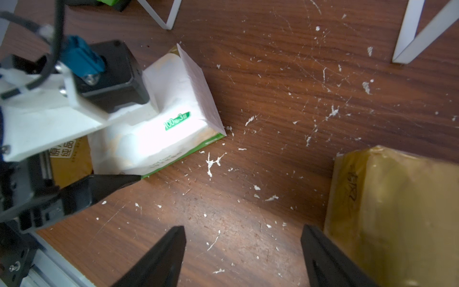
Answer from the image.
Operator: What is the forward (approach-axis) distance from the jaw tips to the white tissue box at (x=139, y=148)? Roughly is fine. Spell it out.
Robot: Seven centimetres.
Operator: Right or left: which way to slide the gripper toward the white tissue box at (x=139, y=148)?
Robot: Left.
